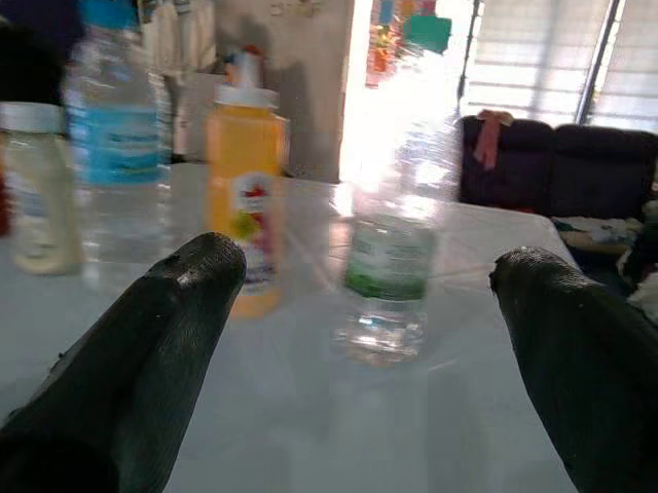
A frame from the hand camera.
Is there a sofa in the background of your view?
Yes, there is.

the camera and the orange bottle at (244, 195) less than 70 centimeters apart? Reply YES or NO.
YES

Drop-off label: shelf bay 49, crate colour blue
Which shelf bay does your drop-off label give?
Shelf bay 49.

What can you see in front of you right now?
I see several bottles standing on a pale tabletop between my two dark gripper fingers, with a dark sofa and a bright window in the background.

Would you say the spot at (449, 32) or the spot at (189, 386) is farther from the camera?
spot at (449, 32)

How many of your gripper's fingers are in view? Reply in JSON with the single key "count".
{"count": 2}

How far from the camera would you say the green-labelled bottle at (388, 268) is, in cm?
24.3

